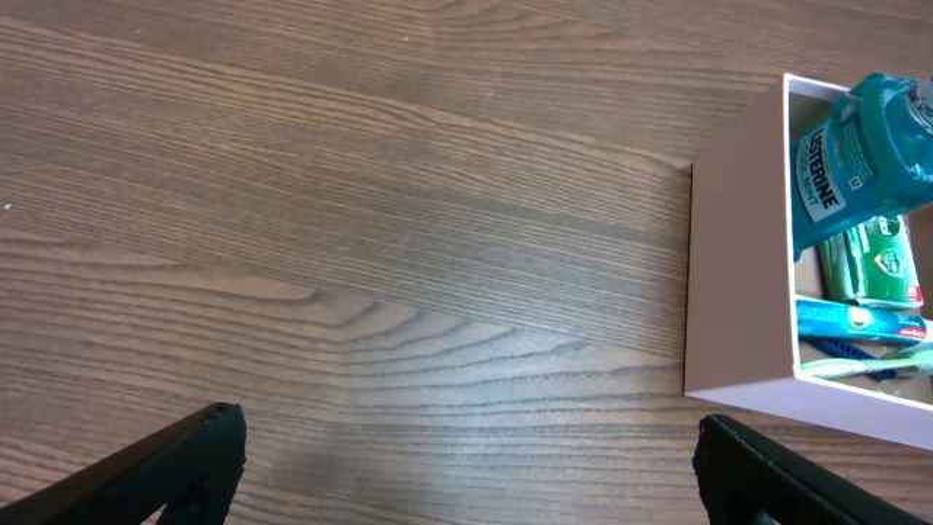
[INFO] lateral and vertical TCP move to the bottle: Right by 207 mm; up by 15 mm
[INFO] jaw tip to the toothbrush @ <850, 365> distance: 355 mm
[INFO] the bottle z-depth: 245 mm
